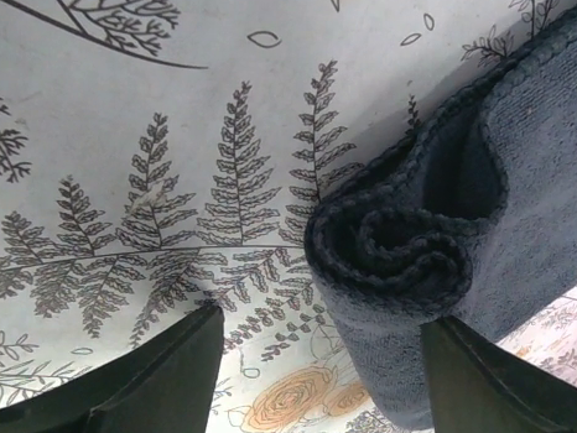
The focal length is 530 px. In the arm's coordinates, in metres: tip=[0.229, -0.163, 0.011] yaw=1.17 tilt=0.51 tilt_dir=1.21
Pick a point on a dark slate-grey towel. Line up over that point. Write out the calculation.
Dark slate-grey towel: pixel (563, 149)
Going straight down, the gripper lands at: (295, 277)
Gap right in the image: about 0.089 m
Gap up in the image: about 0.021 m
Image right, in the arm's axes = (cos(yaw), sin(yaw)) = (cos(1.17), sin(1.17)) = (0.390, 0.921)
Image up, in the arm's axes = (-sin(yaw), cos(yaw)) = (-0.921, 0.390)
Move = gap right * image right + gap up * image up = 0.089 * (0.390, 0.921) + 0.021 * (-0.921, 0.390) = (0.015, 0.090) m
Target = tip + move = (0.229, -0.163) + (0.015, 0.090) = (0.244, -0.073) m
Distance to move = sqrt(0.015^2 + 0.090^2) = 0.091 m
Lined up before moving (within 0.02 m)? 0.091 >= 0.02, so no
